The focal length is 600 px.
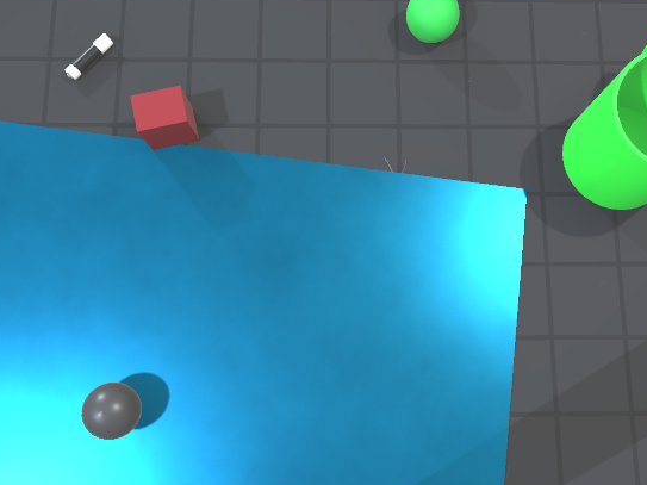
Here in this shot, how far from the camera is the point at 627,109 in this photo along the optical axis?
0.487m

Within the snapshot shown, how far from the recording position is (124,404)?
418 millimetres

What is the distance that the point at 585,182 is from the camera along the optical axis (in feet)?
1.512

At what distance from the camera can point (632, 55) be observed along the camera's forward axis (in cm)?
50.2

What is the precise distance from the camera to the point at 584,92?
1.626 ft

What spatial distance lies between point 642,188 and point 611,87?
0.077 m

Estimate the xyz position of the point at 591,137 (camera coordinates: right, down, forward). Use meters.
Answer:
(0.195, -0.076, 0.429)

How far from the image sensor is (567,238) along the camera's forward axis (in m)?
0.469

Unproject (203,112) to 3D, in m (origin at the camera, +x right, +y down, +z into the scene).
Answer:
(-0.098, -0.106, 0.500)

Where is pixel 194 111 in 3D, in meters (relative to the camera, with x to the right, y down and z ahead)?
(-0.105, -0.107, 0.500)

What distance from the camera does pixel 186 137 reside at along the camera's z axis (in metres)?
0.484

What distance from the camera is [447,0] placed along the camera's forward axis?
0.470 metres

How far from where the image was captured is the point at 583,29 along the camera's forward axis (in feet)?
1.666
